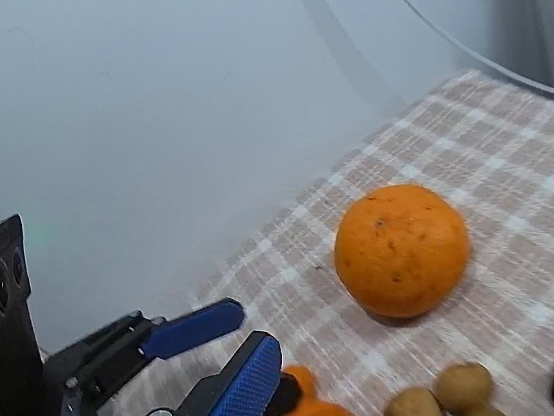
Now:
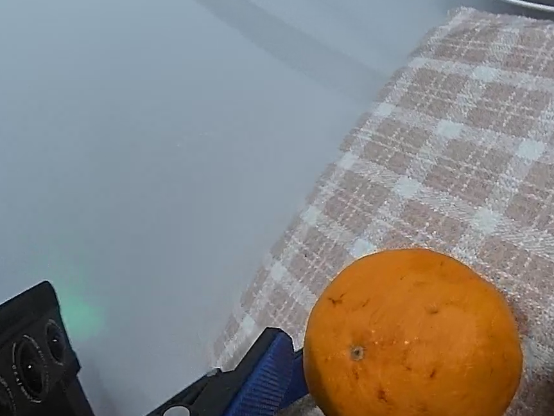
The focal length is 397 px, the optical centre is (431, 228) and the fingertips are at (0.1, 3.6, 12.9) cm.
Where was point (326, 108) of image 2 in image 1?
[357, 113]
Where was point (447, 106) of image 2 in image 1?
[447, 130]
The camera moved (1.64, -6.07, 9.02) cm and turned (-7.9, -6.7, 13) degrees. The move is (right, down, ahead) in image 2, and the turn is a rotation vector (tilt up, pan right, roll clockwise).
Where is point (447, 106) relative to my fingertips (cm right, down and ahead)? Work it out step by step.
Match in image 1: (447, 130)
Lens distortion: small
Without the rotation = (447, 130) rotated by (7.9, 6.7, -13) degrees = (465, 62)
Disparity in y = 62 − 106 = -44 px
Pixels from centre = 62 − 228 = -166 px
Depth = (focal length × move down − pixels from centre × move ahead) / disparity = (397 × (-6.07) − (-166) × 9.02) / (-44) = (-2409.79 − (-1497.32)) / (-44) = -912.47 / (-44) = 20.7 cm
Right of the camera ≈ 0.8 cm
Down from the camera ≈ -6.6 cm
From the fingertips = (right, down, depth) − fingertips = (0.8, -6.6, 20.7) − (0.1, 3.6, 12.9) = (0.7, -10.2, 7.8) cm
Would the fingertips close on that exact spot? no
